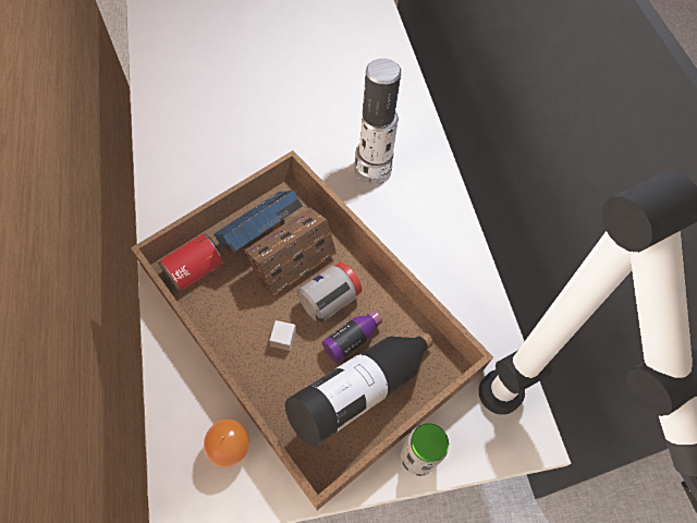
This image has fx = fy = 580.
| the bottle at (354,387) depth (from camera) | 958 mm. |
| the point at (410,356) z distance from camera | 1034 mm. |
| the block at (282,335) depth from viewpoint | 1098 mm. |
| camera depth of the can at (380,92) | 1078 mm. |
